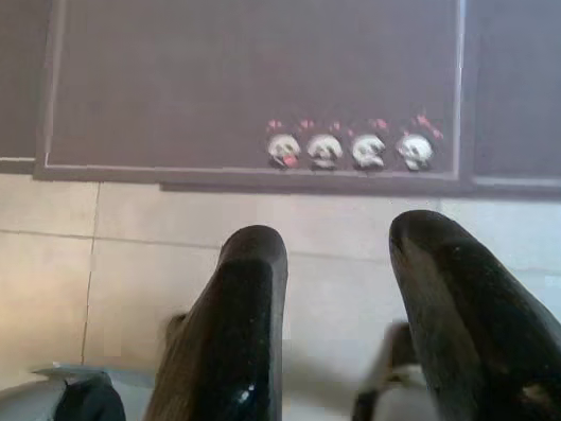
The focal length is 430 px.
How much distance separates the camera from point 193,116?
2.501 ft

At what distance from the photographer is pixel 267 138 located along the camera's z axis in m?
0.720

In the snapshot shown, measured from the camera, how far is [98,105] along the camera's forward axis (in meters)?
0.811

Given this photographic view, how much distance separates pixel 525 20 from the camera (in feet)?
2.297

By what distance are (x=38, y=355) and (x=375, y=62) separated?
75.1 cm

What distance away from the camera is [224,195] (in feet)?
2.357

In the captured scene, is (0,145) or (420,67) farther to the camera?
(0,145)

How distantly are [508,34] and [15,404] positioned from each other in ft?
2.665

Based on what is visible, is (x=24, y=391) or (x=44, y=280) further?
(x=44, y=280)

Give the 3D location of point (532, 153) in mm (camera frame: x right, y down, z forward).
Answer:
(391, -89, 656)

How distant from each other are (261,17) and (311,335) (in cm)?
55.4

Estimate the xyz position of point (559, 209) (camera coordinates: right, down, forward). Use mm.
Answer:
(397, -1, 600)

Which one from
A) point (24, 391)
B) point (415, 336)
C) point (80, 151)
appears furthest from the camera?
point (80, 151)

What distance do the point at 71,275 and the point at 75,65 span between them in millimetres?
404

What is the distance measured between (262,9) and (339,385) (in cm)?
64.6

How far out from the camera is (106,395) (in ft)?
1.261

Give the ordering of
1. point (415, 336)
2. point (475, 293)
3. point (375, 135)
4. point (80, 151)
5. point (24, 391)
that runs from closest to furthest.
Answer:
point (475, 293) → point (415, 336) → point (24, 391) → point (375, 135) → point (80, 151)

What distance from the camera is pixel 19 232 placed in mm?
791

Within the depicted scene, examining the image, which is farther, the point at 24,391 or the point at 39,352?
the point at 39,352

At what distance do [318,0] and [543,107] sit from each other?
41.4cm

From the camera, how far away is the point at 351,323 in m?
0.633

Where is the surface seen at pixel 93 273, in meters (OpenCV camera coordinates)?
(-0.319, 0.107, 0.742)

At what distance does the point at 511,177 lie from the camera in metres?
0.653
